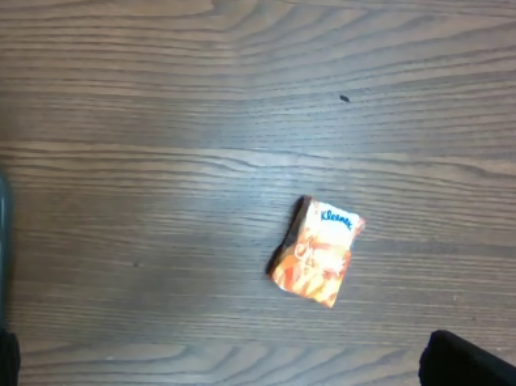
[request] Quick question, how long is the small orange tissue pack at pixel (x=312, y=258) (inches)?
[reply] It's 2.9 in long.
